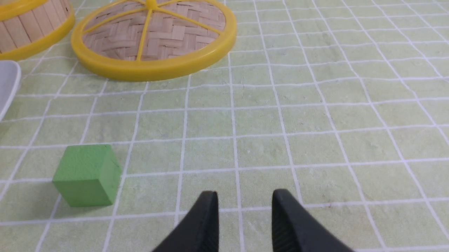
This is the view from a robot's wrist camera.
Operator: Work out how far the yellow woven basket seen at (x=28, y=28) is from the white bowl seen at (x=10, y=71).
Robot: 3.4 inches
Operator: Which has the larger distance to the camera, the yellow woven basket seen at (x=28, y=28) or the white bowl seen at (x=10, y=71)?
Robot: the yellow woven basket
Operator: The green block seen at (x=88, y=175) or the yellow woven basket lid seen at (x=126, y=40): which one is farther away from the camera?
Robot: the yellow woven basket lid
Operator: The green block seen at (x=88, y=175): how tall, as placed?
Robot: 1.4 inches
